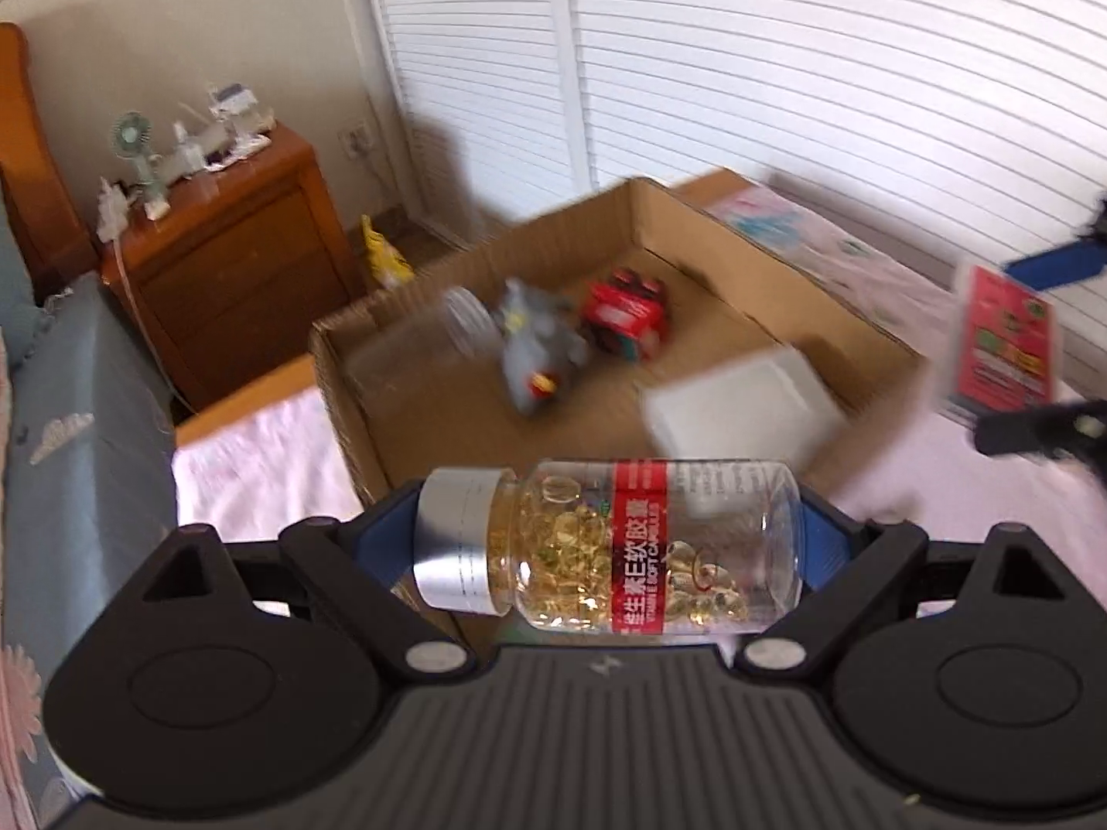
the red toy car, width
A. 0.054 m
B. 0.032 m
C. 0.019 m
-> A.
Of the red toy car and the jar at (588,545), which lies nearer to the camera?
A. the red toy car
B. the jar
-> B.
Measure how far the cardboard box at (738,301) and the jar at (588,545) are from each other.
A. 0.278 m
B. 0.603 m
-> A.
